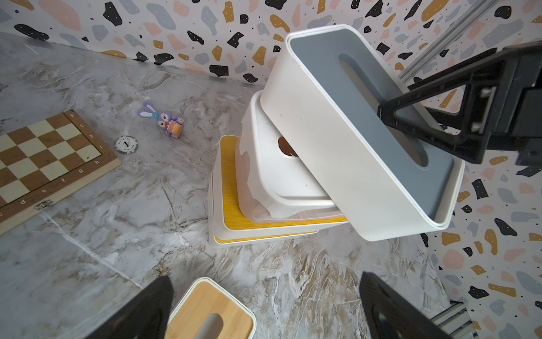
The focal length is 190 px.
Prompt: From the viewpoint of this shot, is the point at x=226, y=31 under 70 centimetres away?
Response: yep

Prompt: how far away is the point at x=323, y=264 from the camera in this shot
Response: 46.2 centimetres

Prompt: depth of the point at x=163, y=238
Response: 35.9 centimetres

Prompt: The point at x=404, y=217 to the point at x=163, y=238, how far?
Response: 37.8 centimetres

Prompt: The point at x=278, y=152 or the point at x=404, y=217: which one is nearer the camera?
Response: the point at x=404, y=217

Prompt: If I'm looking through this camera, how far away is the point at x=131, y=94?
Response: 44.5 centimetres

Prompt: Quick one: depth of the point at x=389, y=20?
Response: 53.4 centimetres

